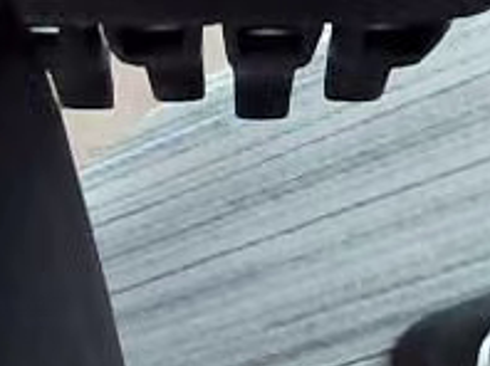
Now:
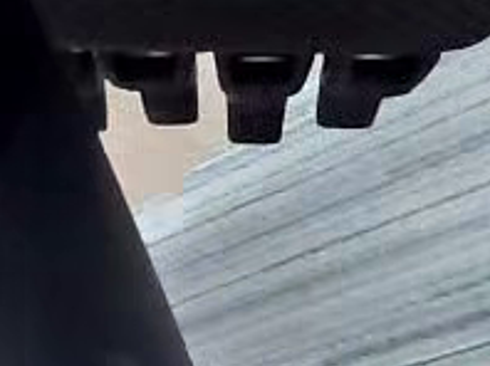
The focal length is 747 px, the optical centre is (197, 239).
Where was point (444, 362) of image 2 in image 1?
out of view
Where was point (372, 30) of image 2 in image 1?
on the gripper
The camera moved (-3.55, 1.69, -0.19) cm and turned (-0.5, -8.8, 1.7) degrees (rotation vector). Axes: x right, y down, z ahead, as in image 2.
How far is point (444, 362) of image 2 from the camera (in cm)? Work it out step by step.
In image 1: out of view, so can't triangulate
Estimated depth ≈ 59.7 cm
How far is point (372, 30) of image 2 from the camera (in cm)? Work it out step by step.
In image 1: it moves with the camera, so can't triangulate
Estimated depth ≈ 7.3 cm
